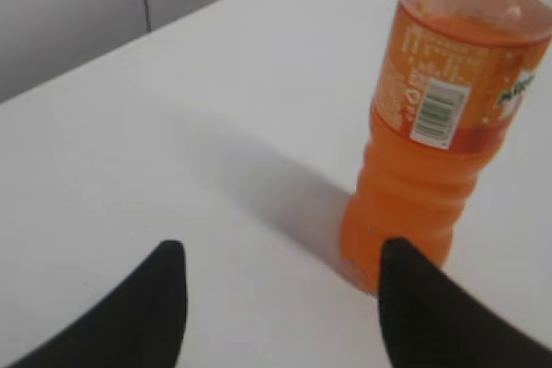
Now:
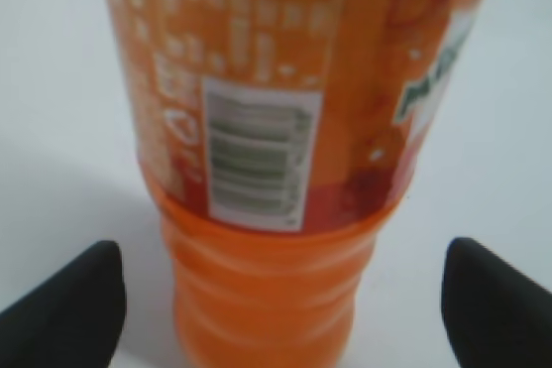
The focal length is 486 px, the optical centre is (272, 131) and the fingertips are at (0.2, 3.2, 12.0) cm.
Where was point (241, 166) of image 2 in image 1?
[432, 113]
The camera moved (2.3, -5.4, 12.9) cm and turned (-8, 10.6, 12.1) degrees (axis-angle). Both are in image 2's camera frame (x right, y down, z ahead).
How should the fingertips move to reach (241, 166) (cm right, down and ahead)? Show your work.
In image 1: (432, 113)
Lens distortion: small
With the camera's turn undone = (432, 113) rotated by (8, -10.6, -12.1) degrees = (325, 23)
Shift in y = 23 - 166 = -143 px
Pixels from centre = 23 - 131 = -108 px
Depth = (focal length * move down - pixels from centre * move ahead) / shift = (486 * (-5.4) - (-108) * 12.9) / (-143) = (-2624.4 - (-1393.2)) / (-143) = -1231.2 / (-143) = 8.6 cm
Right of the camera = (x - centre x) * depth / focal length = (241 - 272) * 8.6 / 486 = -0.5 cm
Down from the camera = (y - centre y) * depth / focal length = (166 - 131) * 8.6 / 486 = 0.6 cm
From the fingertips = (right, down, depth) - fingertips = (-0.5, 0.6, 8.6) - (0.2, 3.2, 12.0) = (-0.7, -2.6, -3.4) cm
Between the fingers? no
